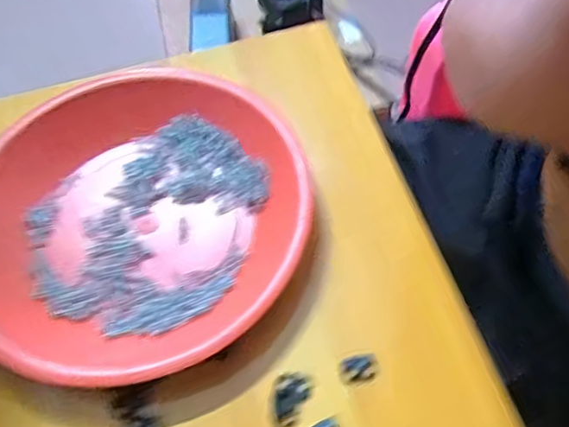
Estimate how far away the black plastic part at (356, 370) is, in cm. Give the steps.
Edges: (339, 366), (377, 366)
Actual span ≈ 2.0 cm
Span in pixels = 377 - 339 = 38 px
Focal length ≈ 550 px
Distance = focal length * actual span / span in pixels = 550 * 2.0 / 38 = 28.9 cm
